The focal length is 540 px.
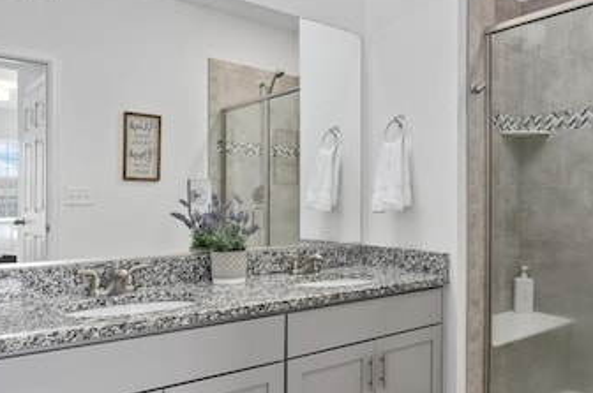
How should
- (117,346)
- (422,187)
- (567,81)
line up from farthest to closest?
(422,187) → (567,81) → (117,346)

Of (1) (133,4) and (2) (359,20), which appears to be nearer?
(1) (133,4)

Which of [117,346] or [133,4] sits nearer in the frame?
[117,346]

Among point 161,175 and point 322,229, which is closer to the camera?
point 161,175

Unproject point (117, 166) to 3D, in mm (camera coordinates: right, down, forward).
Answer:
(-632, -104, 2148)

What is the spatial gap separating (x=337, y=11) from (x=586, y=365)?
1.96m

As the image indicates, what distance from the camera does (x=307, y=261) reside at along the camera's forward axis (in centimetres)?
253

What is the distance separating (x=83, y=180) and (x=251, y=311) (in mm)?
804

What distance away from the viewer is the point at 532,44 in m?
2.16

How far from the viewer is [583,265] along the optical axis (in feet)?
6.39

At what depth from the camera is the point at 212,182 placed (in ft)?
7.63

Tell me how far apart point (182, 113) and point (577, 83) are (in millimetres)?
1559

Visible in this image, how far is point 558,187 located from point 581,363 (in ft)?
2.33

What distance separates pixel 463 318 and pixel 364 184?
84 centimetres

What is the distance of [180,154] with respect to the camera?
7.41 ft

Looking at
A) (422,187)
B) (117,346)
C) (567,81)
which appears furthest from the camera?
(422,187)

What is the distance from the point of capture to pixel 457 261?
2257 millimetres

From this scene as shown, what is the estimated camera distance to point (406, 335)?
7.03 ft

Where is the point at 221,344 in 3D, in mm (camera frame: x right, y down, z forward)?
(-216, 449, 1686)

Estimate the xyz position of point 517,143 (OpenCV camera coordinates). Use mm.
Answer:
(965, -233, 2238)

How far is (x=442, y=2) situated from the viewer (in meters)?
2.35

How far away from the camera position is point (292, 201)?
2.57 meters

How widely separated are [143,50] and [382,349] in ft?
4.78
